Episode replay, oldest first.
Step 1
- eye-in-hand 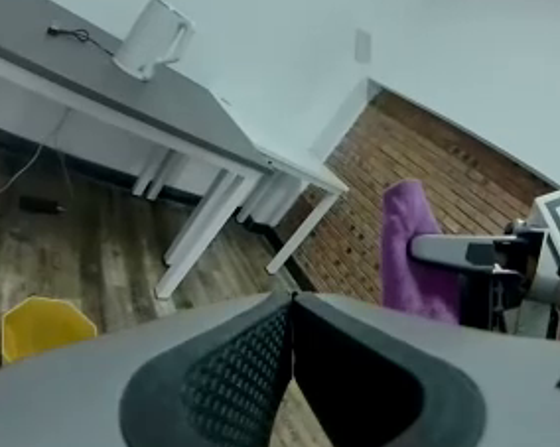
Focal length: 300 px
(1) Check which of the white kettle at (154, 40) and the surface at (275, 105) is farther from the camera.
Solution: surface at (275, 105)
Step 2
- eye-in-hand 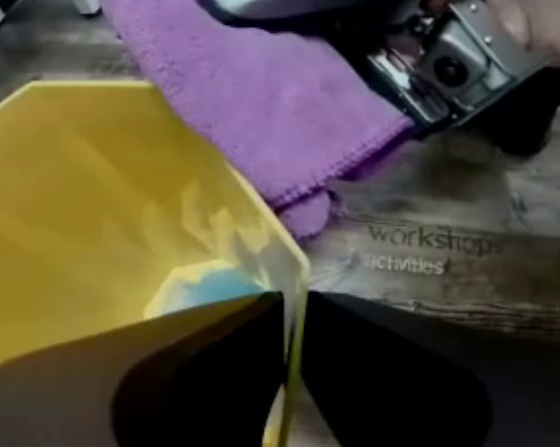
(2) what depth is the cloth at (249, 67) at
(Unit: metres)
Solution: 0.09
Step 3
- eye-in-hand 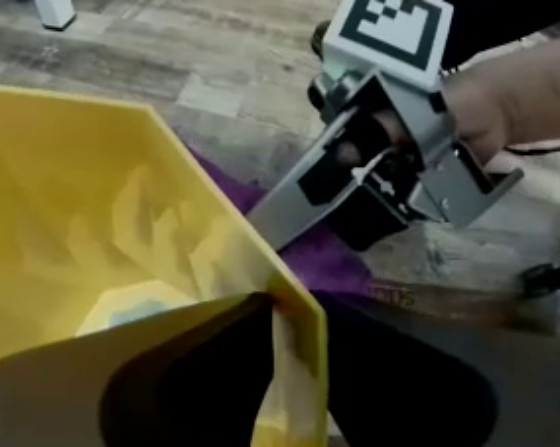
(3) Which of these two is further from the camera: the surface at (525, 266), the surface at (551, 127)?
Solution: surface at (525, 266)
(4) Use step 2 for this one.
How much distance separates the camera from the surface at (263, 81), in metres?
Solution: 0.09
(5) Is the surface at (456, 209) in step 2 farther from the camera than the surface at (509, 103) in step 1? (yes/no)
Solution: No.
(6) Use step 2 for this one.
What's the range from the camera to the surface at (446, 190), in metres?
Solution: 0.38
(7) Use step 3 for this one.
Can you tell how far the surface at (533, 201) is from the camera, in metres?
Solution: 0.50
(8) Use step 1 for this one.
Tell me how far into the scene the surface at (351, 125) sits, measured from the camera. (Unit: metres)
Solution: 1.96
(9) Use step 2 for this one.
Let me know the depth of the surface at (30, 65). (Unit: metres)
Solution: 0.55
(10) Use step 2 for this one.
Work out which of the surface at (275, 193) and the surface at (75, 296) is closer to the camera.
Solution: surface at (275, 193)
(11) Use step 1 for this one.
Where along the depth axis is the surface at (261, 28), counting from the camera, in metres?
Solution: 1.29
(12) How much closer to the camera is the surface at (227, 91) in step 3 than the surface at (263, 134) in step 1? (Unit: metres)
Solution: 0.92
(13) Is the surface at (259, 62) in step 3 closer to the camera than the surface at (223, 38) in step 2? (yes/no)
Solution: No.
